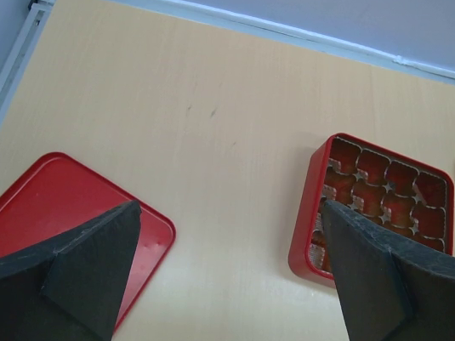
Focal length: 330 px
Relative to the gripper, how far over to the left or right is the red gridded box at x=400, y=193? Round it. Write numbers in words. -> right nine inches
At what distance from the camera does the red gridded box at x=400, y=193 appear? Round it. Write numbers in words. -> eighteen inches
